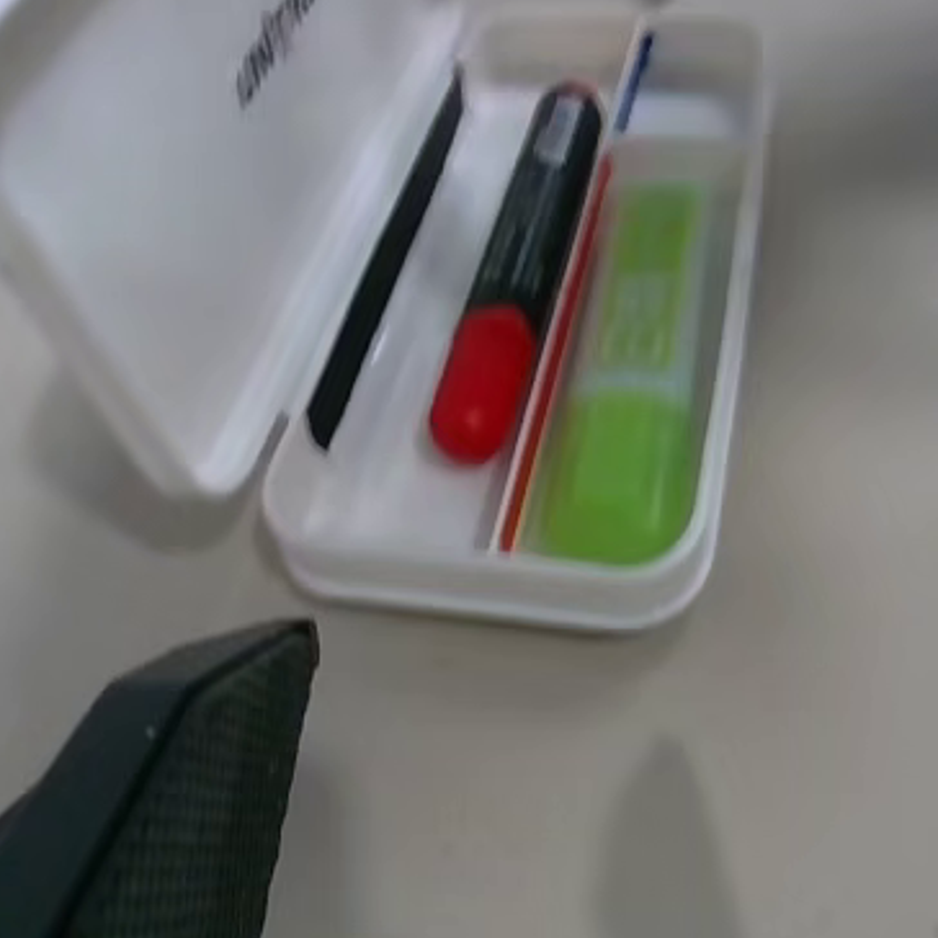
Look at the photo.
If arms enter from the left and right edges of the photo and the nearer arm always does the grasp, should the right arm take the green marker @ column 617, row 498? Return JSON.
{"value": "yes"}
If one arm comes in from the left edge of the photo and another from the right, which arm is farther from the green marker @ column 617, row 498, right or left? Return JSON.
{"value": "left"}
